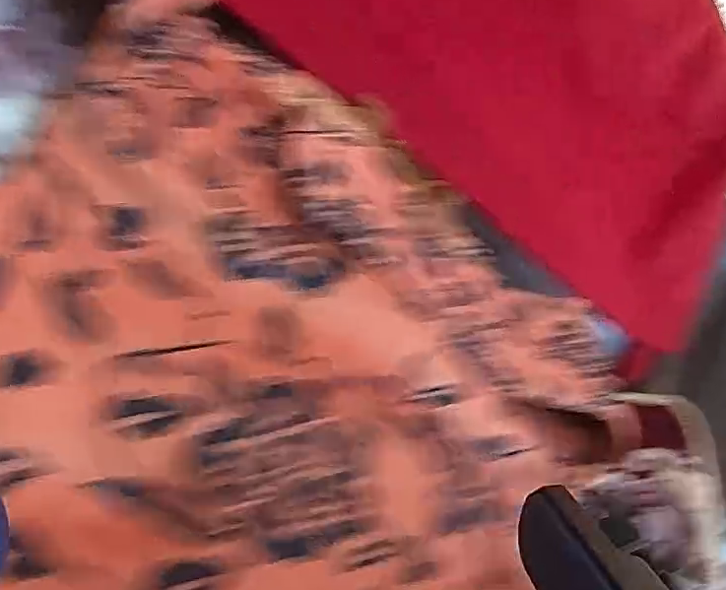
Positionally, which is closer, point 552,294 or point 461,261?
point 461,261

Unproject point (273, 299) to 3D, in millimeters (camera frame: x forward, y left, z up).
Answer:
(263, 39, -2)

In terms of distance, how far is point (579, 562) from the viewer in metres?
0.090

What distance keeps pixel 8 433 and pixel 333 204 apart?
0.218 metres

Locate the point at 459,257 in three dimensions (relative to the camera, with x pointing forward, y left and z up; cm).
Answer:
(49.2, -7.9, 3.0)

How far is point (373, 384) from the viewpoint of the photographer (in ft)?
0.885

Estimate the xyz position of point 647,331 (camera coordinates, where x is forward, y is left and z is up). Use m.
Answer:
(0.780, -0.401, -0.047)

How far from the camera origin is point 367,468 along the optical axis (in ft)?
0.791

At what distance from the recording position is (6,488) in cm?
14.5

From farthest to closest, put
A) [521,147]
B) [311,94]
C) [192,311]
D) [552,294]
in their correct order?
[552,294] → [521,147] → [311,94] → [192,311]

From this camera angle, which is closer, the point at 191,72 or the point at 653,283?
the point at 191,72

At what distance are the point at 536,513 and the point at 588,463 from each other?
0.400 metres

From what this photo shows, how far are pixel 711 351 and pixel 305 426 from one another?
1078mm

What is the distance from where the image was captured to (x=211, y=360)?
22.5cm

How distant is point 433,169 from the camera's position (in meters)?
0.562

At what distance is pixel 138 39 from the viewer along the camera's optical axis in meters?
0.298

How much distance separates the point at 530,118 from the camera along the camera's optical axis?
598 mm

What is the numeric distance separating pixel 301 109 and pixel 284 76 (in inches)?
2.77

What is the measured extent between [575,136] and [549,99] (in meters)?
0.057

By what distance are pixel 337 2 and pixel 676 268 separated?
57.0cm

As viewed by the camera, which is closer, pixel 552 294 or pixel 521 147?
pixel 521 147

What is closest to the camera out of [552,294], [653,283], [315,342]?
[315,342]

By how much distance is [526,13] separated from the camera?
560 millimetres
